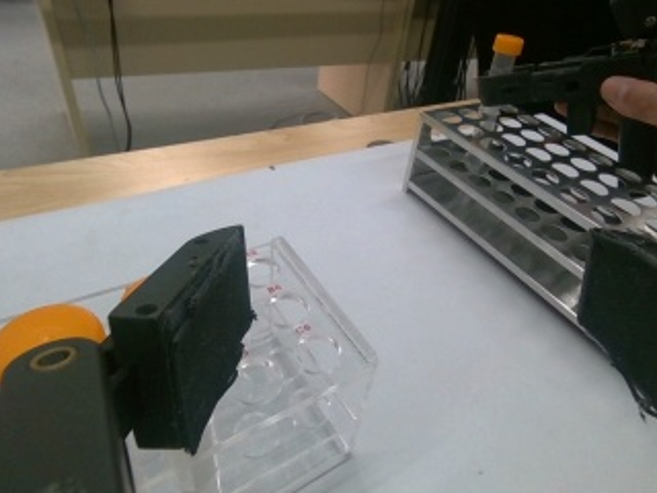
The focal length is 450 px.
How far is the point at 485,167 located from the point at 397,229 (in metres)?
0.08

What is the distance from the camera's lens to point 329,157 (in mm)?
419

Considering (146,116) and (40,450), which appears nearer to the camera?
(40,450)

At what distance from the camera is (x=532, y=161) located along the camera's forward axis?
294 mm

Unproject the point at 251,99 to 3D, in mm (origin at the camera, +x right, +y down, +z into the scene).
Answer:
(-369, -715, 2210)

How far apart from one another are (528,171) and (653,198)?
8.4cm

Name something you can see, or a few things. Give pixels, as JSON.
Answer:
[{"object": "clear plastic well tray", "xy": [306, 378]}]

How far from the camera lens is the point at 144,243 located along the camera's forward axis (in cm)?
30.5

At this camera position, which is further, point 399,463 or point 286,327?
point 399,463

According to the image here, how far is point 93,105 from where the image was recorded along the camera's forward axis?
180.9 centimetres

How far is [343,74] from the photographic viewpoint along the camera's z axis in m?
2.06

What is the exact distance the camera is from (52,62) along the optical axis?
229.3 cm

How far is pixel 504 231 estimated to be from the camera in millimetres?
316

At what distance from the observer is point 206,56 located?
144.6 centimetres

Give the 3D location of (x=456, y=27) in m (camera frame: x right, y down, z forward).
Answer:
(0.402, -0.683, 1.356)

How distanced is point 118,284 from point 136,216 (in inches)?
2.65

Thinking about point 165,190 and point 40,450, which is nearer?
point 40,450

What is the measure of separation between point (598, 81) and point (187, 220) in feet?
0.98
